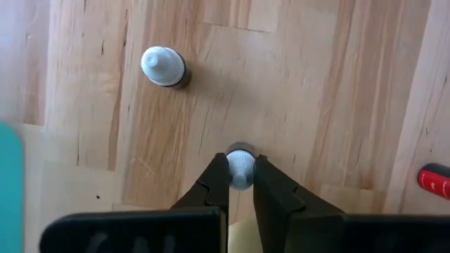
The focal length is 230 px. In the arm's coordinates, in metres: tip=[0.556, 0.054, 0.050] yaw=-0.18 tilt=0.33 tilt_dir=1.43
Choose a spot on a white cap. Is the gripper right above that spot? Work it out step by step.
White cap: pixel (162, 60)
Spot straight below the gripper: (243, 157)
Gap right in the image ~ -0.036 m
Gap up in the image ~ 0.047 m
Image right, in the arm's axes = (cos(yaw), sin(yaw)) = (cos(-0.18), sin(-0.18)) = (0.984, -0.179)
Image up, in the arm's axes = (-sin(yaw), cos(yaw)) = (0.179, 0.984)
Move = gap right * image right + gap up * image up = -0.036 * (0.984, -0.179) + 0.047 * (0.179, 0.984) = (-0.027, 0.053) m
Target = tip + move = (0.556, 0.054) + (-0.027, 0.053) = (0.529, 0.107) m
Length of the move = sqrt((-0.027)**2 + 0.053**2) = 0.059 m
Lined up (within 0.02 m)? 0.059 >= 0.02, so no
